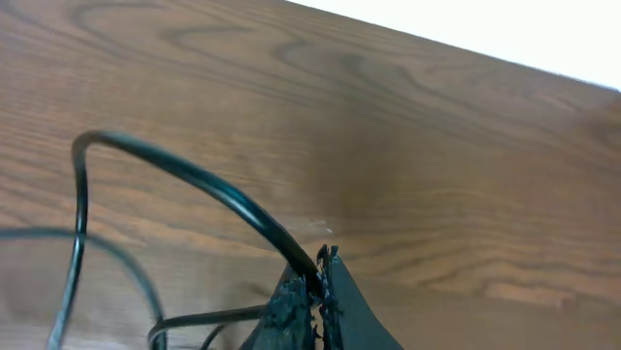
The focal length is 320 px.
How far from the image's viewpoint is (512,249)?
1.245 feet

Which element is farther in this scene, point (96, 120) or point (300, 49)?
point (300, 49)

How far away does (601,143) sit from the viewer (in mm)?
471

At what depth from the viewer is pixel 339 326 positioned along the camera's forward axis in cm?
6.2

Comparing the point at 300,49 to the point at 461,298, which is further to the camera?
the point at 300,49

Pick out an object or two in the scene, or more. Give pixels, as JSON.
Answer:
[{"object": "black cable", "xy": [184, 175]}]

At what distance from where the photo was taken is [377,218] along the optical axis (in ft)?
1.172

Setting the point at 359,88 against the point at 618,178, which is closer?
the point at 359,88

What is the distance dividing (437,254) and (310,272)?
31.3 cm

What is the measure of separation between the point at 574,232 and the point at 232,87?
0.474 meters

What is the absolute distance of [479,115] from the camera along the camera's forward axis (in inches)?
17.34

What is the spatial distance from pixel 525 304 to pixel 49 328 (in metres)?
0.479

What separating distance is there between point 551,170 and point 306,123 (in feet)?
1.148

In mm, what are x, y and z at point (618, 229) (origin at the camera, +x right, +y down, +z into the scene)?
(421, 76, 423)

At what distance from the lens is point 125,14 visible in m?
0.378

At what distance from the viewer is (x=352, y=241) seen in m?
0.342

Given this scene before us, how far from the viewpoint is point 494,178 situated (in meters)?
0.409

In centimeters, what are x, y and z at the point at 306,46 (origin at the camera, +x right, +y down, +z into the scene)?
(-0.2, -16.9, 41.8)
